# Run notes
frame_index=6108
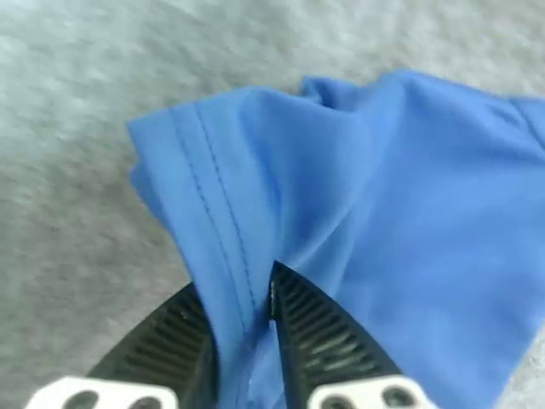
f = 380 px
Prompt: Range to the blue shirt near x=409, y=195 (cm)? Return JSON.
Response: {"answer_cm": 14.9}

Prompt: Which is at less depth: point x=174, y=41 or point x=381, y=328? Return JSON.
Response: {"answer": "point x=174, y=41"}

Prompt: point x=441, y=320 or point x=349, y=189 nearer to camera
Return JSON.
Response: {"answer": "point x=349, y=189"}

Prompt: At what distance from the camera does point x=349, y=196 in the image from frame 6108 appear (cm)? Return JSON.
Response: {"answer_cm": 13.9}

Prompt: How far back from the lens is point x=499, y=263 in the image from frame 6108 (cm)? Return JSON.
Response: {"answer_cm": 16.3}

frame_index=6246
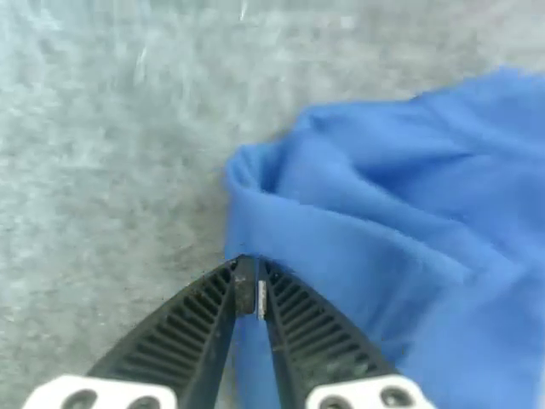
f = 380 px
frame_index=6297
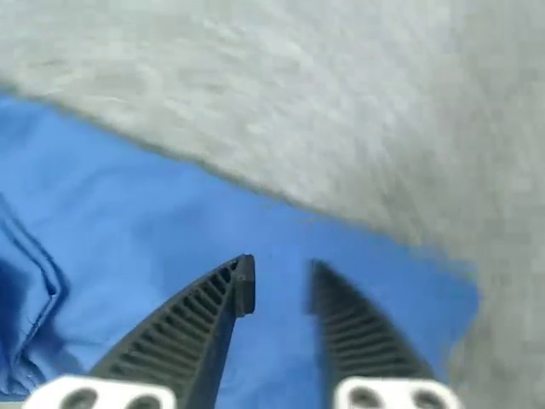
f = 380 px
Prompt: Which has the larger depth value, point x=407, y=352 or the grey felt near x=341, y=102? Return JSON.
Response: {"answer": "grey felt near x=341, y=102"}

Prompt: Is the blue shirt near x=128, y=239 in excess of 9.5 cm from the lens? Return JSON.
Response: {"answer": true}

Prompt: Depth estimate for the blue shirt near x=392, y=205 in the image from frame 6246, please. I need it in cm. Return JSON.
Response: {"answer_cm": 13.8}

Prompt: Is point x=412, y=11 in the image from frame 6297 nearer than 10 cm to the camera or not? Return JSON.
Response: {"answer": false}

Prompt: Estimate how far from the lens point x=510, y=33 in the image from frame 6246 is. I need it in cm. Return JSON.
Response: {"answer_cm": 14.2}

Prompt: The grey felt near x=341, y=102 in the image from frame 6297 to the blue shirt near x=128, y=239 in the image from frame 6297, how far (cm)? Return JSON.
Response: {"answer_cm": 12.8}

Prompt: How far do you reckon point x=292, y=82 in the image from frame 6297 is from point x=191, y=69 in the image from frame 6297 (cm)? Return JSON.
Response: {"answer_cm": 5.0}

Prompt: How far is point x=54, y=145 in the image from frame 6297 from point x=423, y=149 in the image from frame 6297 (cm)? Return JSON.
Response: {"answer_cm": 18.5}

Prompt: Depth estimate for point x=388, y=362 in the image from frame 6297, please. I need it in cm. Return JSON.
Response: {"answer_cm": 8.6}

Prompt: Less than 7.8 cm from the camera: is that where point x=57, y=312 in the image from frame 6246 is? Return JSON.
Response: {"answer": false}

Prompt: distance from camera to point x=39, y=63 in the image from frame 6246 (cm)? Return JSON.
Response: {"answer_cm": 12.0}

